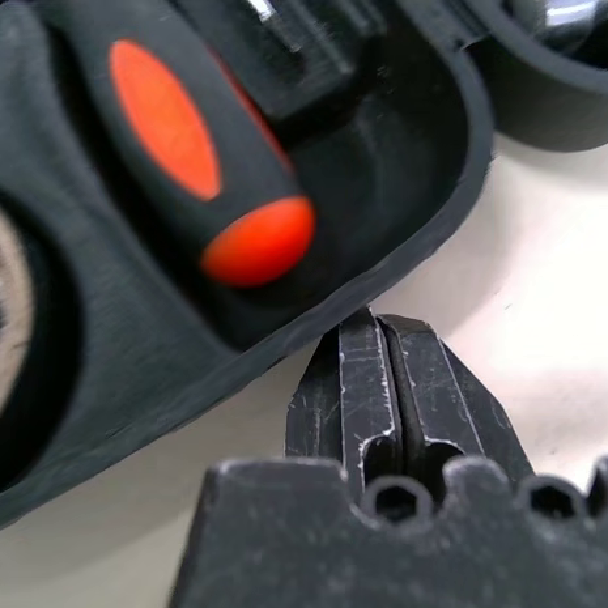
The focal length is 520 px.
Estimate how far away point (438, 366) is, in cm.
7.4
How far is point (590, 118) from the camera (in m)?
0.11
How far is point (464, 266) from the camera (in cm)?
11.5
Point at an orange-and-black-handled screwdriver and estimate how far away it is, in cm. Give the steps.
Position in the image: (209, 166)
Endpoints: (125, 163), (237, 86)
Size in the image = sqrt((237 - 125)^2 + (163 - 86)^2) = 136 px
Physical size ≈ 2.5 cm
Depth = focal length * physical size / size in the image = 520 * 2.5 / 136 = 9.6 cm
